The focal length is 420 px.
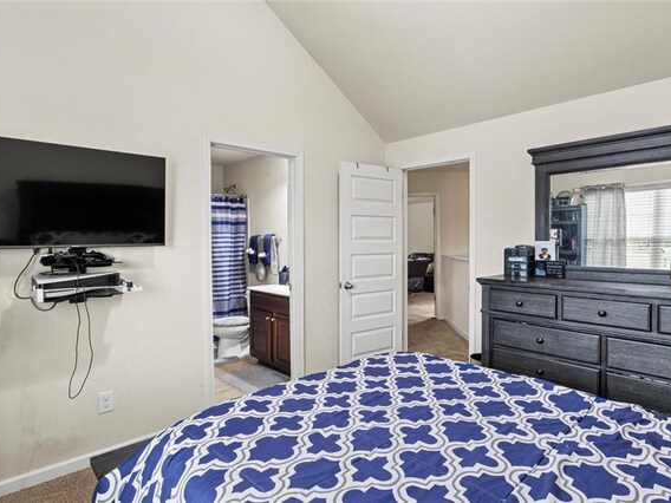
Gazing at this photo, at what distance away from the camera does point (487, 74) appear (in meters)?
3.04

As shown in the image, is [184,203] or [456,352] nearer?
[184,203]

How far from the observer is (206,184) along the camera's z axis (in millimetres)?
2935

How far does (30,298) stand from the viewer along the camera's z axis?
229 centimetres

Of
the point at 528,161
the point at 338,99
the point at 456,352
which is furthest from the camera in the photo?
the point at 456,352

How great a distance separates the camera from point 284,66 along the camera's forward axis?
3.41 metres

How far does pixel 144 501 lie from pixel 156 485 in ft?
0.23

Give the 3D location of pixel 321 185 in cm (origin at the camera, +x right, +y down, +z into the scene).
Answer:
(-12, -57, 369)

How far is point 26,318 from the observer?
7.52ft

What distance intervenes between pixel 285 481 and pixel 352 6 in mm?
2975

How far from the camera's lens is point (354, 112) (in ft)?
13.0

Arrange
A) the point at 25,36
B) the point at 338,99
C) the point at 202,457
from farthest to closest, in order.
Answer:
1. the point at 338,99
2. the point at 25,36
3. the point at 202,457

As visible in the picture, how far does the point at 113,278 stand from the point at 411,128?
2780 mm

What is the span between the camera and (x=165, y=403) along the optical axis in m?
2.81

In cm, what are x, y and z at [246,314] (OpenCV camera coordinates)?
(-115, 81, 544)

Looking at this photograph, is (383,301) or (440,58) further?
(383,301)

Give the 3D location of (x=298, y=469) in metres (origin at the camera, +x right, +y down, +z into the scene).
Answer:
(-0.10, 0.60, 1.16)

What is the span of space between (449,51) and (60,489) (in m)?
3.61

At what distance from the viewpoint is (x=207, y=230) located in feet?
9.65

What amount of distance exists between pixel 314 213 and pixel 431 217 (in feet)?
22.0

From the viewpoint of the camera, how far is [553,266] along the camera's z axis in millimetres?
2957

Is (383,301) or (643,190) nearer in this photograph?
(643,190)

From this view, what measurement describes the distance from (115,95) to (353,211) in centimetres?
199
